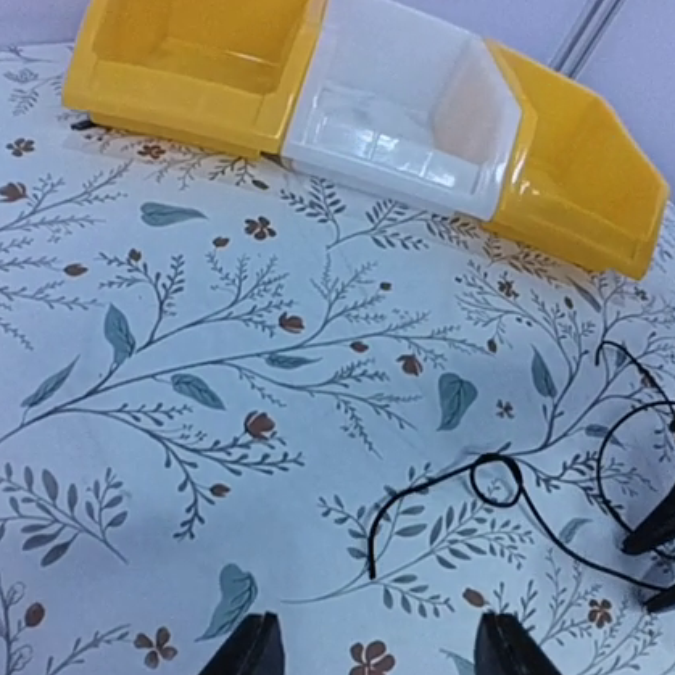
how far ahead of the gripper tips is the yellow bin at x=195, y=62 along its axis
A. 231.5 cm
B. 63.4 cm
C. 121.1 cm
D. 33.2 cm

D

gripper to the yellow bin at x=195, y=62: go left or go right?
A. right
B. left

B

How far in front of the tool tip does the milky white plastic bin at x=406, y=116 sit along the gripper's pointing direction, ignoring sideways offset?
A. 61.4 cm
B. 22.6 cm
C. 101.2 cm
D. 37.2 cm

D

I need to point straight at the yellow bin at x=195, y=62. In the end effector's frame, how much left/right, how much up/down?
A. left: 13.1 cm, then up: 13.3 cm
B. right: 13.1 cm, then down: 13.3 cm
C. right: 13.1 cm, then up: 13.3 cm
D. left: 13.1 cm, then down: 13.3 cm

A

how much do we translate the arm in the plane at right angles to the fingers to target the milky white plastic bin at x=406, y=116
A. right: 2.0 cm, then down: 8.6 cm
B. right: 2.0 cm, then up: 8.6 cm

B

